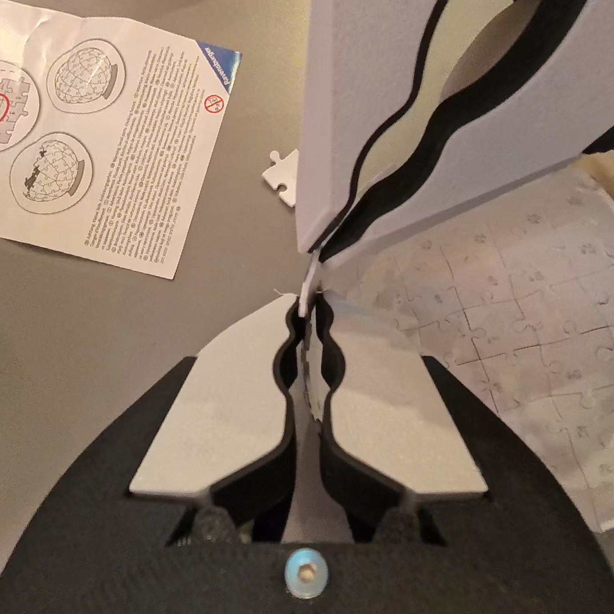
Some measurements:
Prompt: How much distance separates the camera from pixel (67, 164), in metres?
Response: 0.216

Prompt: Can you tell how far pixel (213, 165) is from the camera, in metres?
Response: 0.218

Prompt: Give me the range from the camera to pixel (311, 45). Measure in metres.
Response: 0.069

